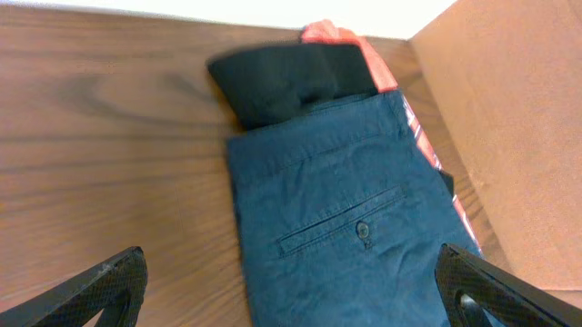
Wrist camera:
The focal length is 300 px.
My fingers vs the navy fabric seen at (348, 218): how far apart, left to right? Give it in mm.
Right by 49 mm.
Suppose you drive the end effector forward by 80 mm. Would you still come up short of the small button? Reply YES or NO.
YES.
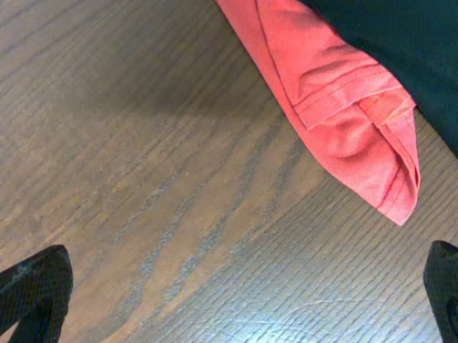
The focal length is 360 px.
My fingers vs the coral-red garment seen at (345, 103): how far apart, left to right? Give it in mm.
Right by 58 mm.
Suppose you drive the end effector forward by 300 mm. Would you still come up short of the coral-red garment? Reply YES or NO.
NO.
